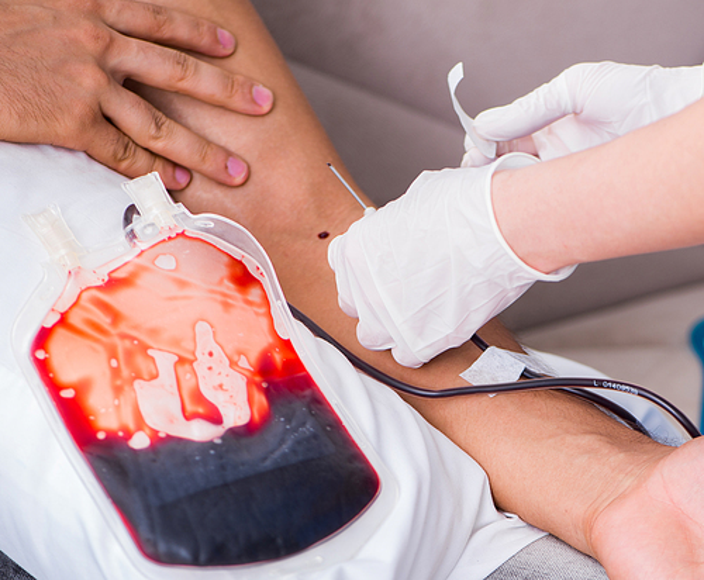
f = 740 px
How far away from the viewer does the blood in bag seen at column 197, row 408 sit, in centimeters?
33 cm.
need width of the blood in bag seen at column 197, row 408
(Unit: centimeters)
10 cm.
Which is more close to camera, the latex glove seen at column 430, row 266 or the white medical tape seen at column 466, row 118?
The latex glove.
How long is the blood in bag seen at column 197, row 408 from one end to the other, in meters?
0.16 m.
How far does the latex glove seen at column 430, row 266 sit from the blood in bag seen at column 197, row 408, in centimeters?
13 cm.
